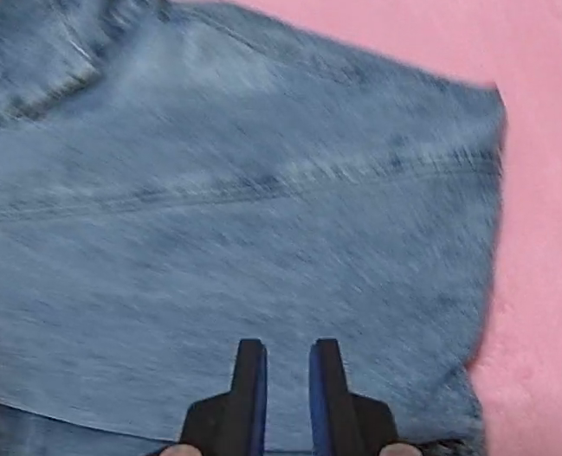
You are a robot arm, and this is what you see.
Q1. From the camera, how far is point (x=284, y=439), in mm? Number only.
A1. 226

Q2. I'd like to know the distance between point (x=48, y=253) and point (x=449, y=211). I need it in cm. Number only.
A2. 21.6

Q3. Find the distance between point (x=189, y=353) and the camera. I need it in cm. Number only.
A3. 25.4

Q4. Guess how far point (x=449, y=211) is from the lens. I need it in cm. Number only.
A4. 24.9

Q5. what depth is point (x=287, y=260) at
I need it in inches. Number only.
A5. 10.5

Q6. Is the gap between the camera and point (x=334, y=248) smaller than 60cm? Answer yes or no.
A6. yes

